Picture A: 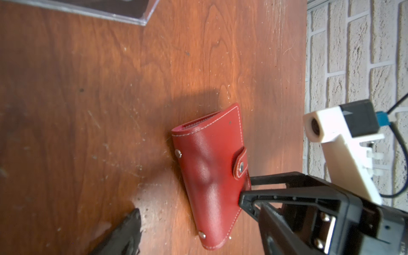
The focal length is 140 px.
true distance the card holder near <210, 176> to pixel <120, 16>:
11 centimeters
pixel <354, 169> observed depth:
13 centimeters
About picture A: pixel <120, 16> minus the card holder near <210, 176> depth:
-3 centimeters
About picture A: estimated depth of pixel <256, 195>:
14 centimeters
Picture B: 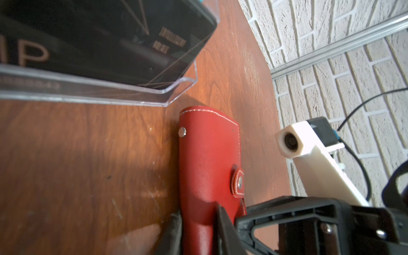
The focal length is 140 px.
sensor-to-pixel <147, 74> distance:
7 centimeters
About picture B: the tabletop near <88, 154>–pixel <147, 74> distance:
4 centimeters
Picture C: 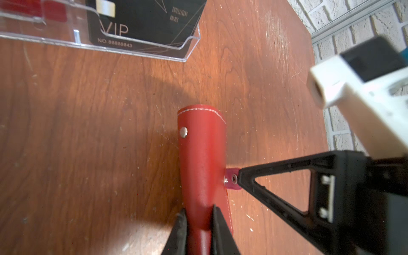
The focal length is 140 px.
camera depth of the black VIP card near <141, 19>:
11 centimeters
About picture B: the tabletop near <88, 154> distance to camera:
6 centimeters
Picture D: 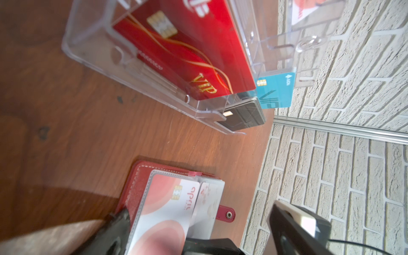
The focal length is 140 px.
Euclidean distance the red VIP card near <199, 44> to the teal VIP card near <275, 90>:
11 centimeters
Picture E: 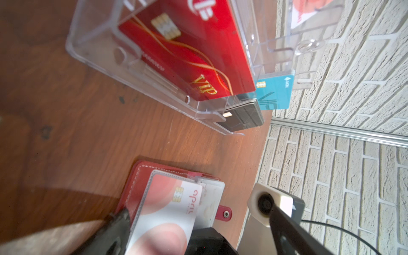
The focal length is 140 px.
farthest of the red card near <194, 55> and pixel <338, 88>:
pixel <338, 88>
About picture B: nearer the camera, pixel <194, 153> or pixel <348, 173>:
pixel <194, 153>
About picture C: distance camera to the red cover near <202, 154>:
9 centimeters
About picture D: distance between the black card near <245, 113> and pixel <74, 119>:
13 centimeters
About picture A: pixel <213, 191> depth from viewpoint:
11 centimeters
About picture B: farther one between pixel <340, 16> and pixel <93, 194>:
pixel <340, 16>
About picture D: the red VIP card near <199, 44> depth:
7 centimeters
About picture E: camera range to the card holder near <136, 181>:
10 centimeters
